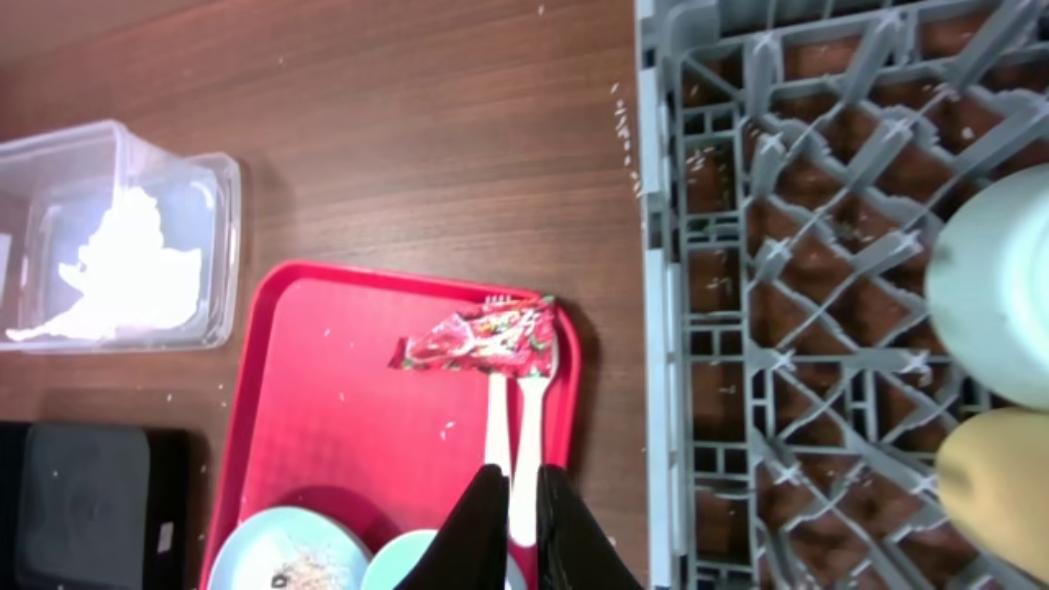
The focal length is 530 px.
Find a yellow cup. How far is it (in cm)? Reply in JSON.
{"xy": [1000, 476], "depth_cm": 22.3}
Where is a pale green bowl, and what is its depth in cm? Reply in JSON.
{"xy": [1000, 295], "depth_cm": 21.6}
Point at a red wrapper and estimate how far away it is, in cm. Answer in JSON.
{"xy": [484, 341], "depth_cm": 38.2}
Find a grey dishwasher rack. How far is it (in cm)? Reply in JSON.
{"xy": [722, 328], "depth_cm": 32.8}
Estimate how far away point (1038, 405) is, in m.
0.230
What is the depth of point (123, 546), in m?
0.504
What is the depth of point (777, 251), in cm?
28.6
